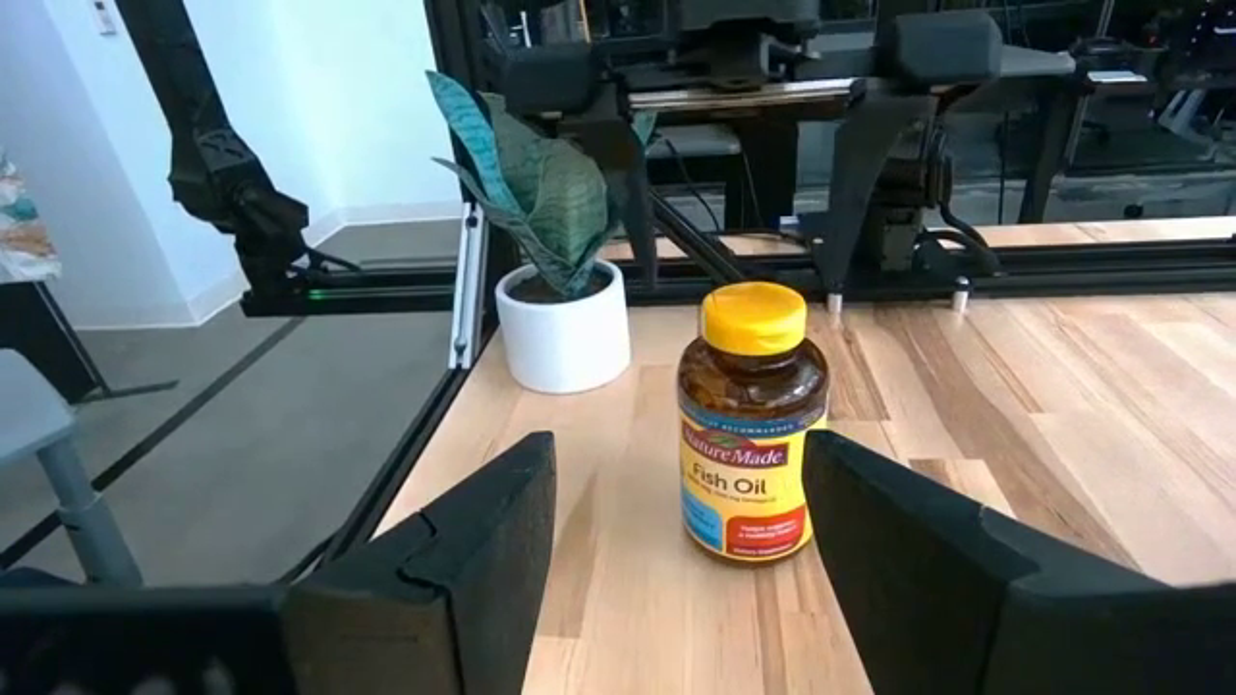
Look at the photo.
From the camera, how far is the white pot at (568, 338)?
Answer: 44.7 centimeters
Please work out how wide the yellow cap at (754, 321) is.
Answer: 4.2 centimeters
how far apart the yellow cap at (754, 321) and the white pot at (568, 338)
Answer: 21.5 centimeters
